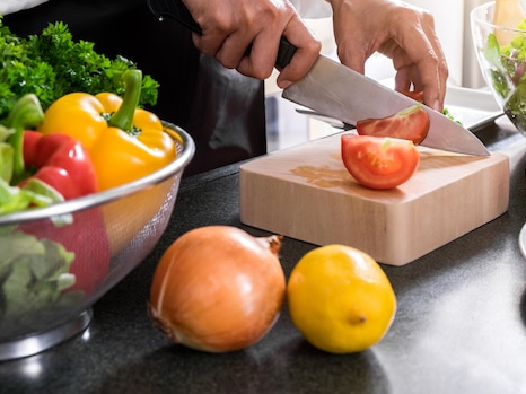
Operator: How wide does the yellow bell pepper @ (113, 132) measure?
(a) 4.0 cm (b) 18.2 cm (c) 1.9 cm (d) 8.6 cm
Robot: (d)
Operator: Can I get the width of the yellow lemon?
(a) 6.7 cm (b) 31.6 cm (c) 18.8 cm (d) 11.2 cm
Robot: (a)
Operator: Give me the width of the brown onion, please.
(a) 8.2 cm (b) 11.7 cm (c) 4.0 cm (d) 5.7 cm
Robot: (a)
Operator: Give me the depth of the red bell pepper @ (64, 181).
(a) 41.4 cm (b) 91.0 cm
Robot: (b)
